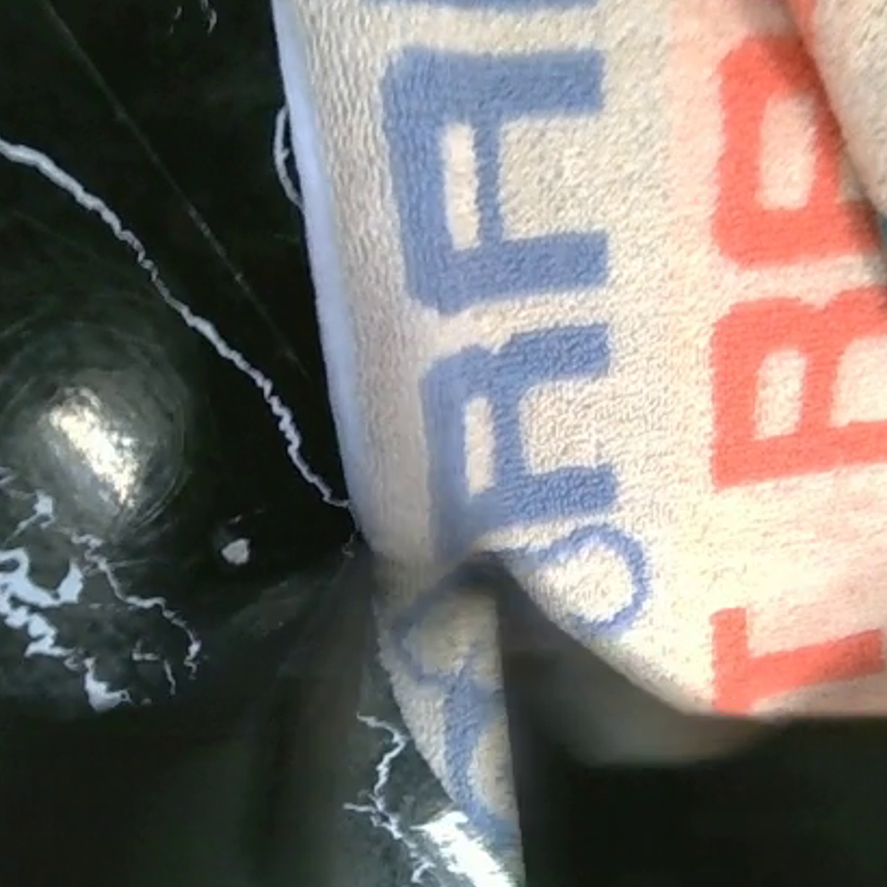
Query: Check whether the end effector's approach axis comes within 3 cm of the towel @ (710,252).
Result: no
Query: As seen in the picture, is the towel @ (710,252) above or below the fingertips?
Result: above
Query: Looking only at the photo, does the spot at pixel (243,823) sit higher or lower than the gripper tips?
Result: lower
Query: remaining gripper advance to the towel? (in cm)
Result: 3.4 cm
